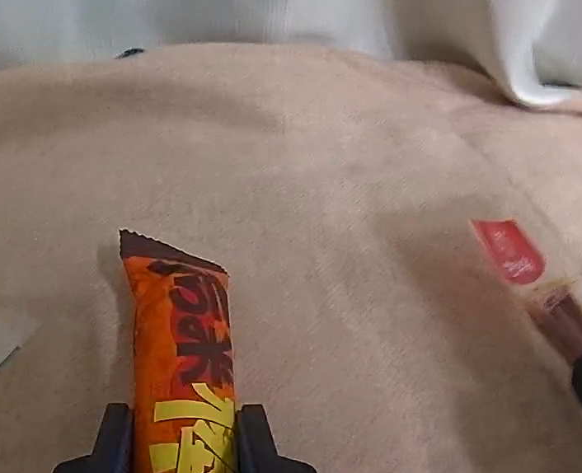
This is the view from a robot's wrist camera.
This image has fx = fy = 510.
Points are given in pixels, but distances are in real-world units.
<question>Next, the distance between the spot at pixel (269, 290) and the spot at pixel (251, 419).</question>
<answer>approx. 6.2 cm</answer>
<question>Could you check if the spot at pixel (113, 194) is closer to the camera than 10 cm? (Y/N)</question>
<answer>N</answer>
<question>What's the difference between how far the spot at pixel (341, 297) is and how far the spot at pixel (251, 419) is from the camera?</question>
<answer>approx. 6.1 cm</answer>
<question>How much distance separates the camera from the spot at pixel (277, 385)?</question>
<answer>approx. 14.1 cm</answer>
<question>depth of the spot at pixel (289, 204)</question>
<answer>approx. 19.6 cm</answer>
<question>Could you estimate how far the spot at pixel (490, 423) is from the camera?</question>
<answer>approx. 14.4 cm</answer>
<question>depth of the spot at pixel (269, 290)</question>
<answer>approx. 16.4 cm</answer>
